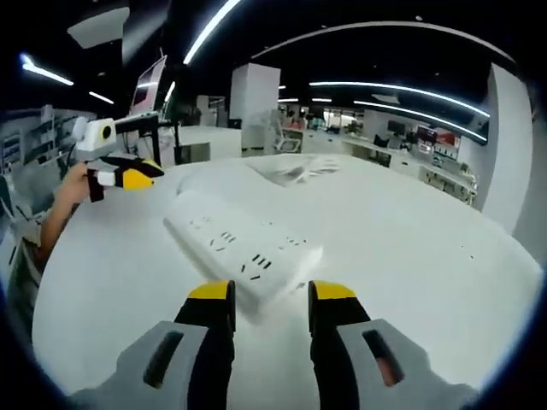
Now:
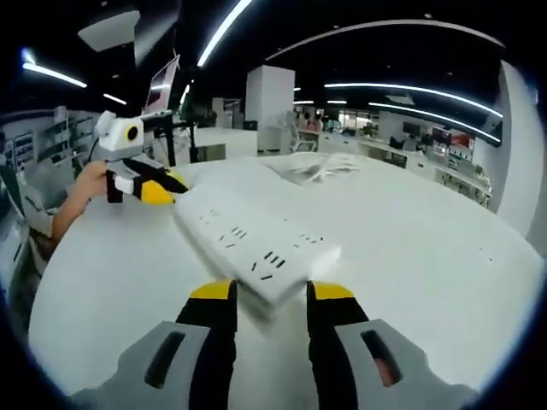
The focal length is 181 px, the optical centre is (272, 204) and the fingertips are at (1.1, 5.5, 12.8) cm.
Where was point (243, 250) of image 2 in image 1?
[232, 253]
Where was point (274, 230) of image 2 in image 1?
[261, 233]
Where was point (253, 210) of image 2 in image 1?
[240, 216]
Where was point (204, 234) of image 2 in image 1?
[195, 238]
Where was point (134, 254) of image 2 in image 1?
[127, 257]
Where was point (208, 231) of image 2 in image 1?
[198, 236]
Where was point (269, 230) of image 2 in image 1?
[256, 234]
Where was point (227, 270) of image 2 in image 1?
[219, 272]
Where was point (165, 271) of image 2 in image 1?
[158, 274]
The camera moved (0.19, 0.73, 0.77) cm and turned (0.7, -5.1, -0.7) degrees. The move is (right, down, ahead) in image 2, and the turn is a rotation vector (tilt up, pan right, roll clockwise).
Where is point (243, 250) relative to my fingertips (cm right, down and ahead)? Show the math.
In image 1: (232, 253)
Lens distortion: small
Without the rotation = (232, 253) rotated by (-0.7, 5.1, 0.7) degrees = (248, 254)
Parallax in x = 248 - 243 = 5 px, too small to triangulate
Depth ≈ 13.8 cm
Right of the camera = (x - centre x) · depth / focal length = (243 - 272) · 13.8 / 181 = -2.2 cm
Down from the camera = (y - centre y) · depth / focal length = (250 - 204) · 13.8 / 181 = 3.5 cm
From the fingertips = (right, down, depth) - fingertips = (-2.2, 3.5, 13.8) - (1.1, 5.5, 12.8) = (-3.3, -2.0, 1.0) cm
Is that point where the fingertips would close? no
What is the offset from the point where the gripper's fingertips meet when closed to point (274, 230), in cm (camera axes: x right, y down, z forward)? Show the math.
In image 1: (261, 233)
Lens distortion: small
Without the rotation = (261, 233) rotated by (-0.7, 5.1, 0.7) degrees = (277, 235)
Parallax in y = 235 - 230 = 5 px, too small to triangulate
Depth ≈ 15.2 cm
Right of the camera = (x - centre x) · depth / focal length = (274 - 272) · 15.2 / 181 = 0.2 cm
Down from the camera = (y - centre y) · depth / focal length = (230 - 204) · 15.2 / 181 = 2.2 cm
From the fingertips = (right, down, depth) - fingertips = (0.2, 2.2, 15.2) - (1.1, 5.5, 12.8) = (-0.9, -3.3, 2.4) cm
Is that point where the fingertips would close? no
